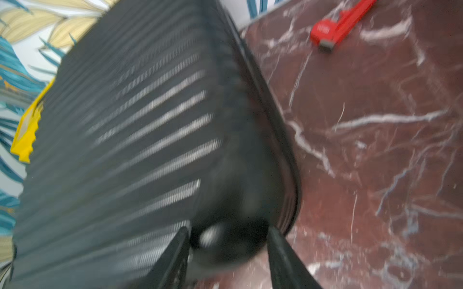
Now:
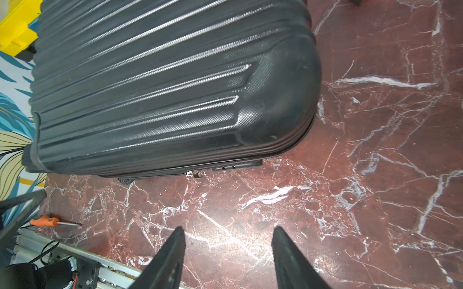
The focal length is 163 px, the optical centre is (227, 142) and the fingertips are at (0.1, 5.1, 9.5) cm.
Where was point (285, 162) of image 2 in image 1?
[302, 231]
